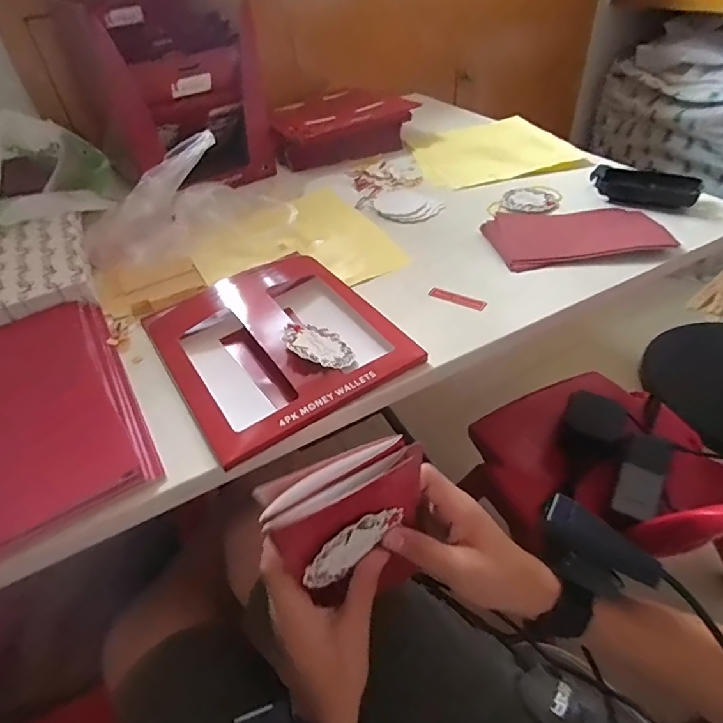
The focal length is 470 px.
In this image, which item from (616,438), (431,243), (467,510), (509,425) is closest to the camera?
(467,510)

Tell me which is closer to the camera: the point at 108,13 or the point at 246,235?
the point at 246,235

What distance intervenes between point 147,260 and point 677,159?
4.543 feet

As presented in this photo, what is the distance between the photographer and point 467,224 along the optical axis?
60.7 centimetres

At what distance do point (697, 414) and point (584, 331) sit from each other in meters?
0.323

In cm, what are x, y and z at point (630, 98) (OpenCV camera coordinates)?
(72.7, -71.0, 129.0)

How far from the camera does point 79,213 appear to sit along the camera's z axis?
634 millimetres

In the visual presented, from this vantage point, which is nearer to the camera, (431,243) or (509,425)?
(431,243)

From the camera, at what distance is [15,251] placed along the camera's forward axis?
554mm

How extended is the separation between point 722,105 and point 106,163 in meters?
1.350

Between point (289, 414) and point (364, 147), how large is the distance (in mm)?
570

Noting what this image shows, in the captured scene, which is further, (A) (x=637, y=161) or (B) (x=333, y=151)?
(A) (x=637, y=161)

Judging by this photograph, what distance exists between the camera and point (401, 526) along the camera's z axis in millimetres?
300

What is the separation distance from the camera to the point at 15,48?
0.707 meters

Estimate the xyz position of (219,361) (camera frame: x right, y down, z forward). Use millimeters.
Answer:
(-135, 0, 443)

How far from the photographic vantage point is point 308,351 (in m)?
0.403

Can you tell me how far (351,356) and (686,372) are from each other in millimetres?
1021

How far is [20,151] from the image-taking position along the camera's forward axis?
2.150 ft

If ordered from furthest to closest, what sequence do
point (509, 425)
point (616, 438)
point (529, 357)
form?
point (529, 357) → point (509, 425) → point (616, 438)

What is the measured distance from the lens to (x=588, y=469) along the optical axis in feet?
2.124

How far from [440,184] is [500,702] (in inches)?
25.10

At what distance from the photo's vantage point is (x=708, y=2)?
3.715 ft

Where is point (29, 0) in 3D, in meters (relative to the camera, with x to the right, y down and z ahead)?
(-0.485, -0.526, 0.679)
